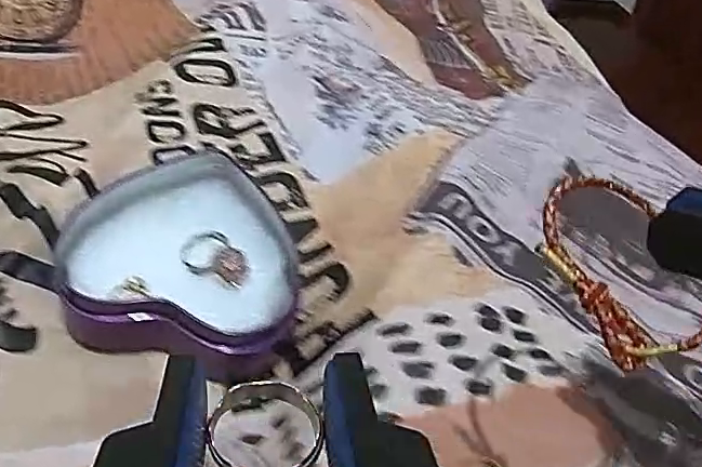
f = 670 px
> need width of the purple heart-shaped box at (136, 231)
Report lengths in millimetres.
99 mm
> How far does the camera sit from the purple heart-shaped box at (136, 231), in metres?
0.277 m
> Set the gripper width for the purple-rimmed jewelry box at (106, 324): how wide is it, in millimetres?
99 mm
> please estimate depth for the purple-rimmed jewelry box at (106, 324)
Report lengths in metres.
0.254 m
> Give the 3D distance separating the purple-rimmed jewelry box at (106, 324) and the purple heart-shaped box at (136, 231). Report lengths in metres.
0.044 m
